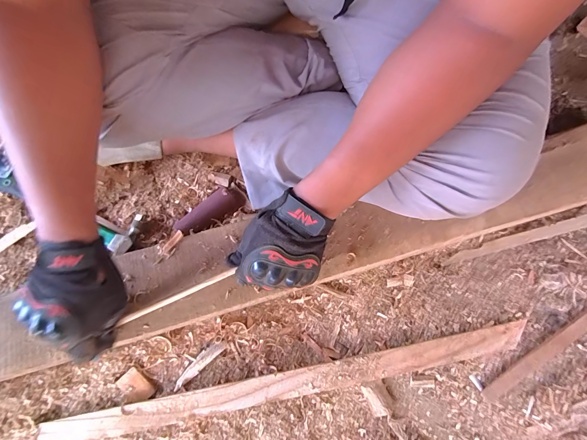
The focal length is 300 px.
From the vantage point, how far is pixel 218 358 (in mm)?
447

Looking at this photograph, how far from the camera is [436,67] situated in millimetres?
282

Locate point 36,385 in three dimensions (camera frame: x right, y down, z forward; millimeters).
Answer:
(-380, 246, 416)

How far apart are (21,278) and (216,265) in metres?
0.311

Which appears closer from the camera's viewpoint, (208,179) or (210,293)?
(210,293)

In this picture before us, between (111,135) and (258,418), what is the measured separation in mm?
448

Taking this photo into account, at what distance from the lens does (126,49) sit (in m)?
0.319

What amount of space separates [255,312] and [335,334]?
13.1 centimetres

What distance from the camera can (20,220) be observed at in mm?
479

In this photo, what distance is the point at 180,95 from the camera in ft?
1.251

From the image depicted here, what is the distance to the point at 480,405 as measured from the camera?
0.435m

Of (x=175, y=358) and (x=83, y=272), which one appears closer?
(x=83, y=272)

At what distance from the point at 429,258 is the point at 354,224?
0.531 feet

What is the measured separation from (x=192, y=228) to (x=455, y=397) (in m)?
0.471

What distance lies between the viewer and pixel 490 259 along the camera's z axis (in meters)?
0.497

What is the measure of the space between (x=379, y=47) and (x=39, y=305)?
47.6 cm

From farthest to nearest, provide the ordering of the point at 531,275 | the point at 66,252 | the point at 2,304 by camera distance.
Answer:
the point at 531,275, the point at 2,304, the point at 66,252

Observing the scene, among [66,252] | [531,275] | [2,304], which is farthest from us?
[531,275]

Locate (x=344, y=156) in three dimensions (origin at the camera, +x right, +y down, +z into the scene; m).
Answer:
(0.053, -0.067, 0.319)

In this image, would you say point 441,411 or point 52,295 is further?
point 441,411

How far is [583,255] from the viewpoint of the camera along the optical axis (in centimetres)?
49.4

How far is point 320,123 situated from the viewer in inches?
16.41

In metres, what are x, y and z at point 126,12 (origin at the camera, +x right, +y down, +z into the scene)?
(-0.178, -0.220, 0.316)
